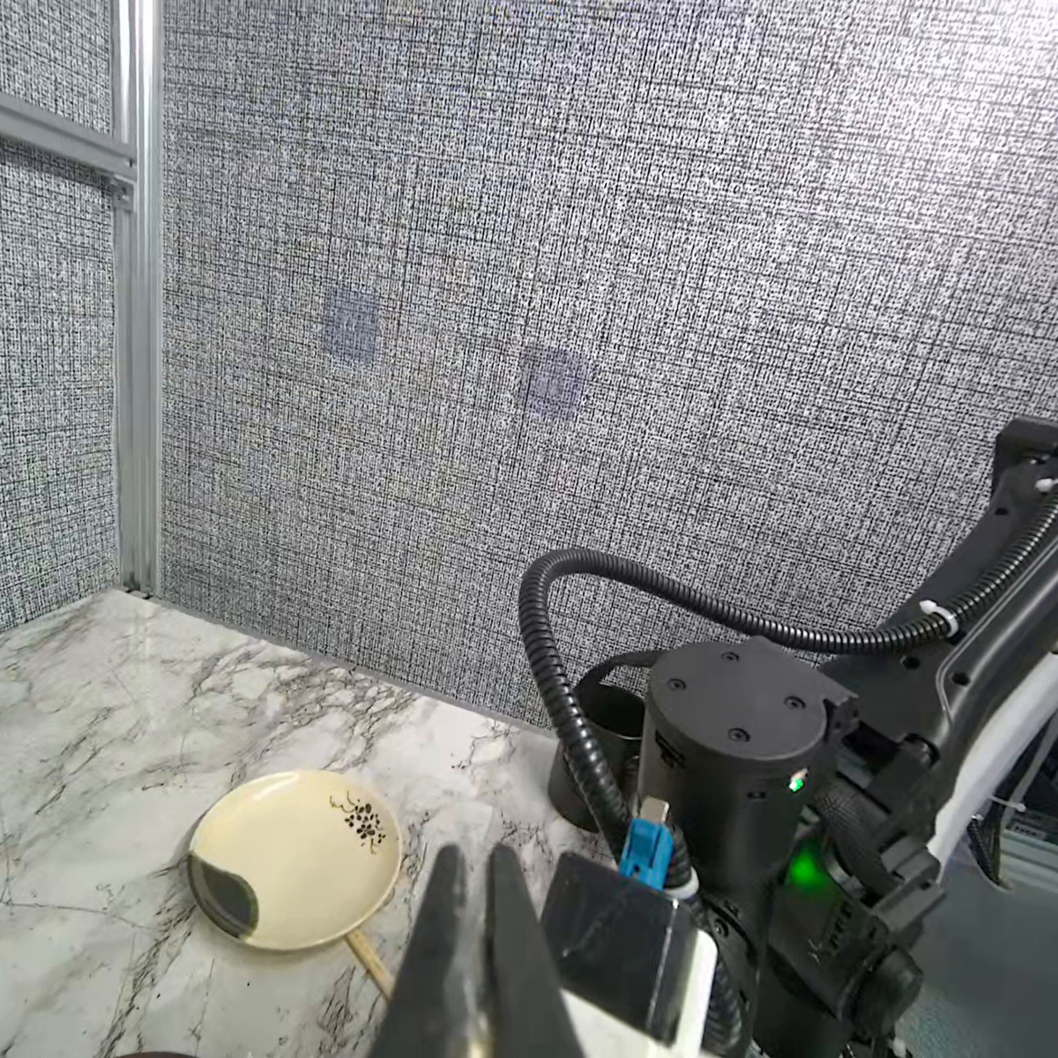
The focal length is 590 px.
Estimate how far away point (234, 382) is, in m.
0.700
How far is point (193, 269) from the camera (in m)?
0.678
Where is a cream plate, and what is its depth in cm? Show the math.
Pixel: (294, 865)
Edge pixels: (188, 860), (400, 860)
Span in the image = 400 − 188 = 212 px
Actual span ≈ 14.4 cm
Depth = focal length × actual span ÷ span in the image = 590 × 14.4 ÷ 212 = 40.1 cm
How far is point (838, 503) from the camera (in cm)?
56.9
